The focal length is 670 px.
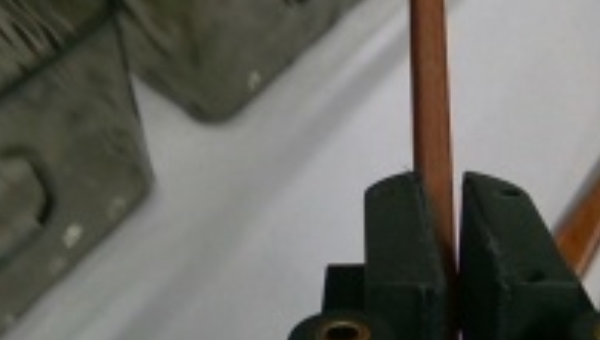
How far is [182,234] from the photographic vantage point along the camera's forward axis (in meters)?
0.208

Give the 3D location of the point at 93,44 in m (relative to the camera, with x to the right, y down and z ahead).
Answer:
(-0.044, -0.027, 0.151)

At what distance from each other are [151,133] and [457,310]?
0.156m

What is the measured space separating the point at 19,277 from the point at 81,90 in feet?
0.183

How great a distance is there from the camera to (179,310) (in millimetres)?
195

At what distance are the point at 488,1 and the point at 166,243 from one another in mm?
165

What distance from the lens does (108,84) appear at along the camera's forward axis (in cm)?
16.3

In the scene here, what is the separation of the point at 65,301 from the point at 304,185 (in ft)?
0.257

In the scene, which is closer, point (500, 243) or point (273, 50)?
point (500, 243)

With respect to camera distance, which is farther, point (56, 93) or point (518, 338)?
point (56, 93)

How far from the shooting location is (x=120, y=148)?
0.183 m

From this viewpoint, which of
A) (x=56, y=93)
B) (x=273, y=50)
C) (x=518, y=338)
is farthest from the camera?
(x=273, y=50)

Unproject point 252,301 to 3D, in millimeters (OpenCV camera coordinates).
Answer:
(-13, 39, 198)

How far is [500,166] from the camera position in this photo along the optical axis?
22.8cm

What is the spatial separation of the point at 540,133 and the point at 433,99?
145 mm

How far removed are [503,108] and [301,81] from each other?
7.6cm

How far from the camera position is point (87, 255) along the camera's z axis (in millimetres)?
203

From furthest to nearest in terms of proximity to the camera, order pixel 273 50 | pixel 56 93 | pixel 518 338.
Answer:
pixel 273 50 → pixel 56 93 → pixel 518 338

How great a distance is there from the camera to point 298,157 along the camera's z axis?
0.226m

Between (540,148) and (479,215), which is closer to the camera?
(479,215)

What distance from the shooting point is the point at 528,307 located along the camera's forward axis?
71 millimetres

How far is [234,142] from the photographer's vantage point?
0.748 ft

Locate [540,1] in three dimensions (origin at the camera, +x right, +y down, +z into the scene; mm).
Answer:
(103, -72, 275)
